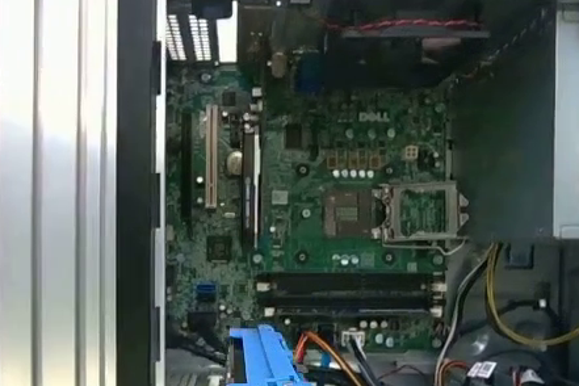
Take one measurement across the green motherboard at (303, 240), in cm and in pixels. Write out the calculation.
Actual size: about 21.0 cm
Endpoints: (294, 337), (318, 94)
Apparent size = sqrt((318 - 294)^2 + (337 - 94)^2) = 244 px
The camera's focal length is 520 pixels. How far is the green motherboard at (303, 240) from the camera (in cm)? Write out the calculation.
Depth = focal length * actual size / apparent size = 520 * 21.0 / 244 = 44.8 cm
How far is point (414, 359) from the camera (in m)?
0.460
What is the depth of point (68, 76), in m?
0.467
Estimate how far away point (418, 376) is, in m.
0.459
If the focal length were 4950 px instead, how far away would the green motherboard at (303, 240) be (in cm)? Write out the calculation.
Depth = focal length * actual size / apparent size = 4950 * 21.0 / 244 = 426.0 cm
